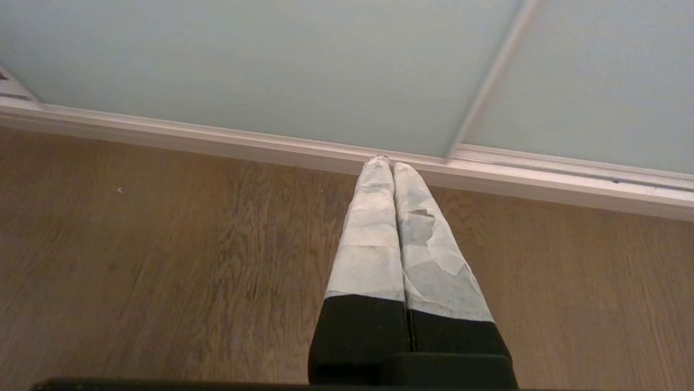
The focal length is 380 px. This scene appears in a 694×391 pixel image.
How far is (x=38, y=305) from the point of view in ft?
2.244

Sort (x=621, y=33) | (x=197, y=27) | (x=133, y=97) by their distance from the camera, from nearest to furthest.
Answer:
(x=621, y=33) < (x=197, y=27) < (x=133, y=97)

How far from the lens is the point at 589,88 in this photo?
53.7 centimetres

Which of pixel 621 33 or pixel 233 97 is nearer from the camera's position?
pixel 621 33

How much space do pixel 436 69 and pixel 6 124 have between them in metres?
0.929

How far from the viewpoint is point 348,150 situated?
0.766 m

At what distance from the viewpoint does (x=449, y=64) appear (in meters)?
0.530

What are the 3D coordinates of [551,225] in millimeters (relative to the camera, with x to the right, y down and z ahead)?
(451, 66, 807)

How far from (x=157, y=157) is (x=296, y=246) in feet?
1.219

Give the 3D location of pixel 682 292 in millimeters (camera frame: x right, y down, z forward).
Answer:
(708, 206, 766)

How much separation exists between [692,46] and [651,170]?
30.8 cm

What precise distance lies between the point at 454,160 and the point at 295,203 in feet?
1.117

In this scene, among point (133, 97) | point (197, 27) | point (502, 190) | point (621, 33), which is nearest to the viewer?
point (621, 33)

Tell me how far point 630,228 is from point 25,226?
1.274m

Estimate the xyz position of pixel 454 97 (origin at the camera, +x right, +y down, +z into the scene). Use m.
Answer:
(0.171, -0.155, 0.588)

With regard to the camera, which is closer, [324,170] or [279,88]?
[279,88]

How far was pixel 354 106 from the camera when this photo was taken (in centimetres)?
64.5

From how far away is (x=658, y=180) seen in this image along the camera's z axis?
740mm

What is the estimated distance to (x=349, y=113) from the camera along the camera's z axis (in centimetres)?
66.4

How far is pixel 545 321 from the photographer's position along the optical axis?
0.726 metres

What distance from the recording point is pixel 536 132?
63.4 centimetres

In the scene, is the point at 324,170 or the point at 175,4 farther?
the point at 324,170

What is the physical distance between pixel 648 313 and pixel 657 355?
0.079 m
